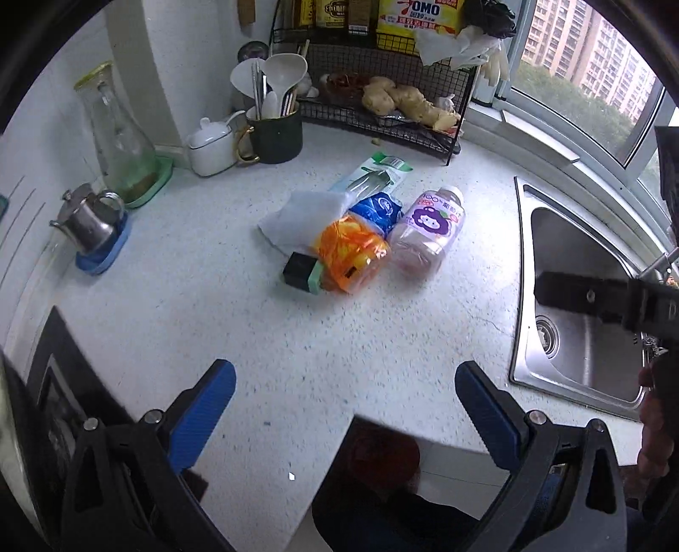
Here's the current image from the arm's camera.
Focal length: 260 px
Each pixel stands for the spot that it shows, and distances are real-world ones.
range point (x=472, y=198) to point (x=307, y=428) ... 15.8 inches
depth of point (x=472, y=198) ... 14.5 inches
larger camera distance point (x=155, y=337) or point (x=459, y=253) ... point (x=459, y=253)
larger camera distance point (x=509, y=385) or point (x=491, y=268) ... point (x=491, y=268)
point (x=491, y=268) / point (x=509, y=385) distance ... 6.1 inches
